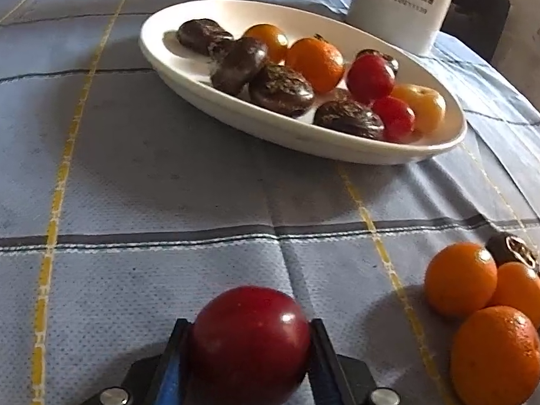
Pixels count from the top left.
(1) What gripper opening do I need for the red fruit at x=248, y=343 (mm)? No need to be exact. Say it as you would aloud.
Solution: thirty-six millimetres
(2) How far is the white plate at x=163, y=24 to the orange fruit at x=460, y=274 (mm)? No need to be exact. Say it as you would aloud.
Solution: two hundred sixty-six millimetres
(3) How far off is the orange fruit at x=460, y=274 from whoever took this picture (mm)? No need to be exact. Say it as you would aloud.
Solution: one hundred thirty-eight millimetres
